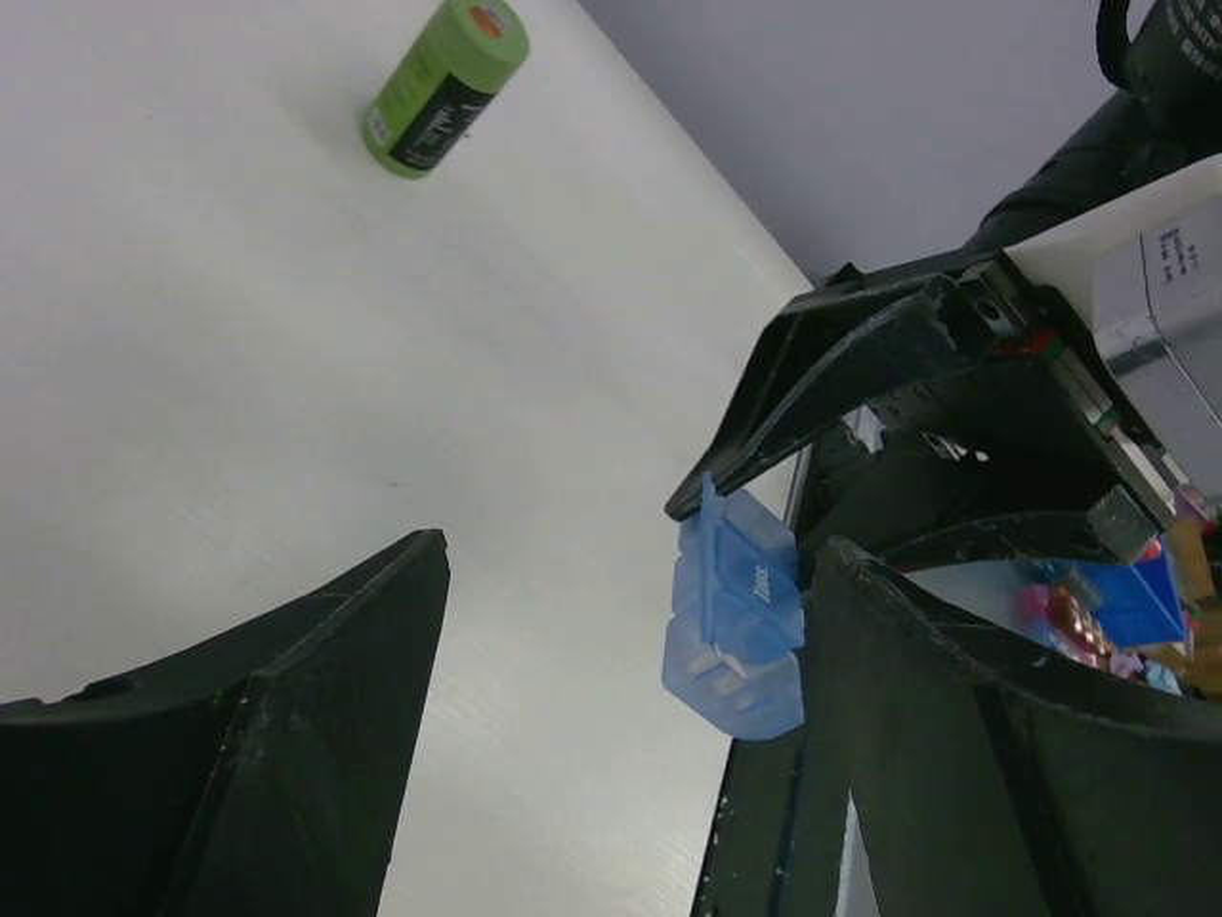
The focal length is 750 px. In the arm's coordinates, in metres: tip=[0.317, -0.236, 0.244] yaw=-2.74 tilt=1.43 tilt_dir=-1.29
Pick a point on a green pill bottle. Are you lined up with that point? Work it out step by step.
Green pill bottle: pixel (472, 42)
Going straight down, the gripper lands at: (278, 718)
Offset right in the picture ≈ -0.007 m (measured in the arm's xy plane; from this camera angle, the point appears right of the landing spot)
Offset up in the picture ≈ 0.313 m
Picture right, in the arm's axes = (cos(yaw), sin(yaw)) = (cos(-2.74), sin(-2.74)) = (-0.920, -0.391)
Picture up, in the arm's axes = (-sin(yaw), cos(yaw)) = (0.391, -0.920)
Move = offset right × picture right + offset up × picture up = -0.007 × (-0.920, -0.391) + 0.313 × (0.391, -0.920) = (0.129, -0.285) m
Goal = tip + move = (0.317, -0.236) + (0.129, -0.285) = (0.446, -0.521) m
Length of the move = √(0.129² + (-0.285)²) = 0.313 m
Lined up (within 0.02 m)? 0.313 ≥ 0.02, so no
